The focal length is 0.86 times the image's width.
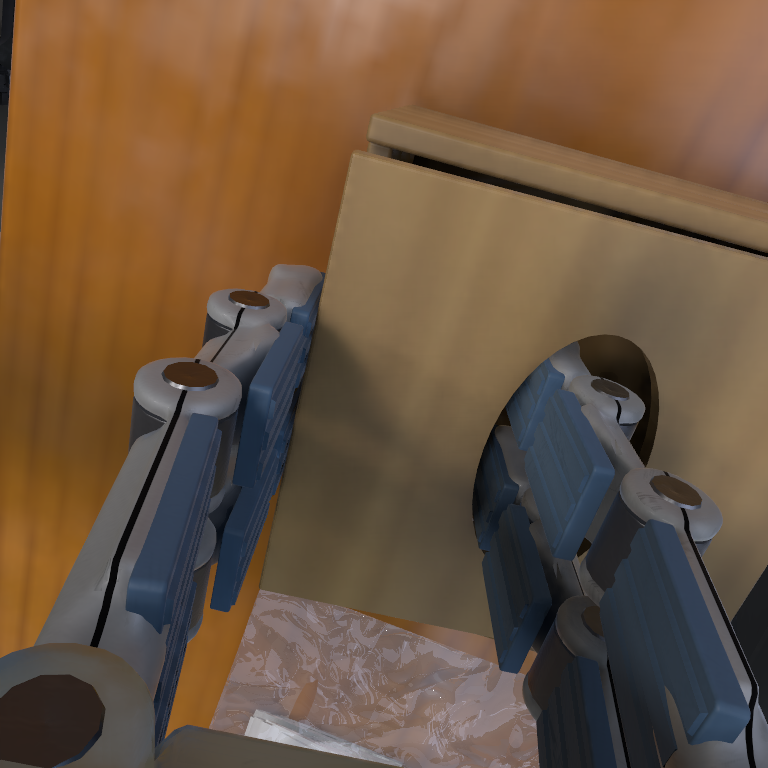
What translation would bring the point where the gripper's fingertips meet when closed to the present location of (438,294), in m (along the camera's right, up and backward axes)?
(0.007, 0.027, 0.015)

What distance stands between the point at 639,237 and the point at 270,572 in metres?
0.12

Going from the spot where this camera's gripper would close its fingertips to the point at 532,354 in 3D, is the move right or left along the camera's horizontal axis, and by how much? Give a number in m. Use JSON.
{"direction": "right", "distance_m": 0.027}

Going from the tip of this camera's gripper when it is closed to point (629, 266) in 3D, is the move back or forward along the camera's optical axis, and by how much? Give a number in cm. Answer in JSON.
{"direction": "back", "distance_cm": 1.9}

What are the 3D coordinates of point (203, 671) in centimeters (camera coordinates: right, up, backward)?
(-8.4, -13.3, -30.8)

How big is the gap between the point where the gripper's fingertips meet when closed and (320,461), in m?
0.02

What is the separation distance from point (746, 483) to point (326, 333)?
0.330ft

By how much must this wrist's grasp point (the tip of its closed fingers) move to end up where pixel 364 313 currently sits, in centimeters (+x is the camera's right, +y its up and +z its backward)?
(-0.8, 2.3, 1.3)

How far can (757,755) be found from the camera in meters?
0.07

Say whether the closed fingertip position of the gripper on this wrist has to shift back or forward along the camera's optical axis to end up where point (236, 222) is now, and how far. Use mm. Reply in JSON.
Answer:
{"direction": "forward", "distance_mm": 70}

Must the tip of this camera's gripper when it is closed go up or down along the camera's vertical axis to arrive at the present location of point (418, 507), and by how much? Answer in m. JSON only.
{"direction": "down", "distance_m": 0.020}

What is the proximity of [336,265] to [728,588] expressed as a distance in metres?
0.12

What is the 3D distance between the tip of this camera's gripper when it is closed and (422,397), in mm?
9

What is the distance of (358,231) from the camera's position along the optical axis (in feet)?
0.42

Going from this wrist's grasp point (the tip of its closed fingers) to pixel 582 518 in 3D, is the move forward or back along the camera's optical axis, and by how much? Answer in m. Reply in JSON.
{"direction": "back", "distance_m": 0.041}

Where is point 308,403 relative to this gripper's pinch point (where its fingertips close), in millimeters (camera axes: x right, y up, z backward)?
(-20, 5, 4)

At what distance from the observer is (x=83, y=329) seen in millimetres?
243

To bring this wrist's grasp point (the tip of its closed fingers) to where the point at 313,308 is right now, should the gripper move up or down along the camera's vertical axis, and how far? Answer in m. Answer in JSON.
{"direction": "up", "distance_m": 0.024}

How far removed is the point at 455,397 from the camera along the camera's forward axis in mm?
143

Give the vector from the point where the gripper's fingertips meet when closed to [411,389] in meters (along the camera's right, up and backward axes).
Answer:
(0.002, 0.008, 0.006)
